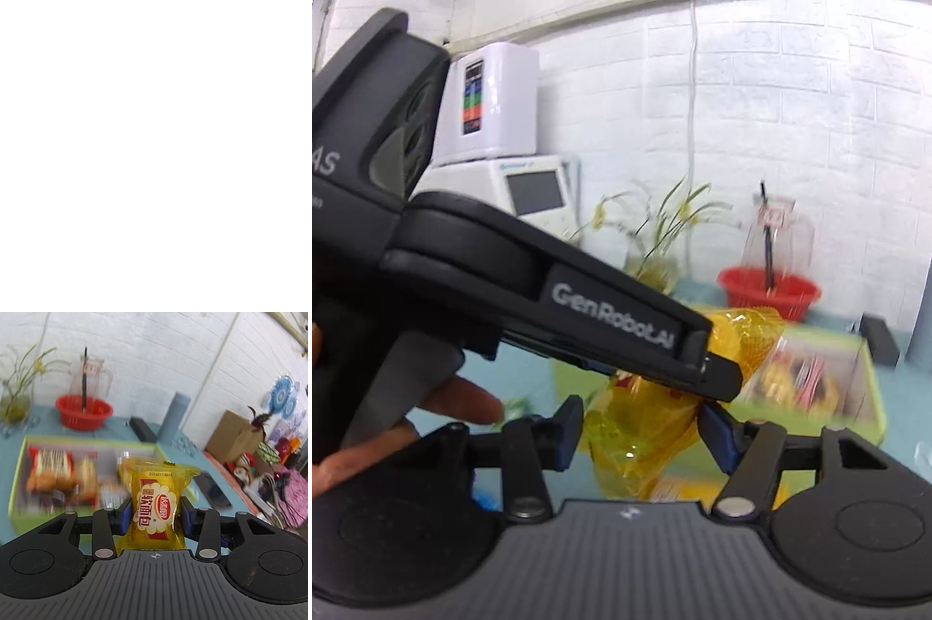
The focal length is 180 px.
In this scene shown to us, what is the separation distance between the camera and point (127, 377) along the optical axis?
1.940ft

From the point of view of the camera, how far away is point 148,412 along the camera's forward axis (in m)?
0.724

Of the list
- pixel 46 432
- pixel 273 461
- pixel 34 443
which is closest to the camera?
pixel 34 443

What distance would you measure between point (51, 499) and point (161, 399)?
1.989 ft

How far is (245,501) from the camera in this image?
693mm

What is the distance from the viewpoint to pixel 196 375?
0.675 m

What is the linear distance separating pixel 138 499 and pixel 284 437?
1.746 meters

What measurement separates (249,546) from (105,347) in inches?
25.22

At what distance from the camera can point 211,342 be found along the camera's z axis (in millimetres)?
582

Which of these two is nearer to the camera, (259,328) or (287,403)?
(259,328)

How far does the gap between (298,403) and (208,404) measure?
3.546 feet

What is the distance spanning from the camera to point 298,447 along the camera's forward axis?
1401mm

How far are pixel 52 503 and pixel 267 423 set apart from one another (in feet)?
4.516

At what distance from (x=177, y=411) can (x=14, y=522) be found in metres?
0.550

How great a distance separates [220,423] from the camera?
2.938 feet

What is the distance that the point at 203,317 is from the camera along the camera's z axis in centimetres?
49.4

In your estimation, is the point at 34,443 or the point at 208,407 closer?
the point at 34,443

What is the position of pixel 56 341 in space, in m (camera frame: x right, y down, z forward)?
(-0.324, -0.400, 0.400)

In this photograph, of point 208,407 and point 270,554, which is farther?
point 208,407

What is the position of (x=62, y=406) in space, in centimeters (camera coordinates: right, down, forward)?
(-29.0, -18.5, 47.8)

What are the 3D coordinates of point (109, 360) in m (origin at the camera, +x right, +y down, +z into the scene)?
(-0.159, -0.363, 0.523)

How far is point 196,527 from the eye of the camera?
100mm

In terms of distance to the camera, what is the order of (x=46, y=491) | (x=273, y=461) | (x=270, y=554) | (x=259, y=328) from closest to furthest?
1. (x=270, y=554)
2. (x=46, y=491)
3. (x=259, y=328)
4. (x=273, y=461)
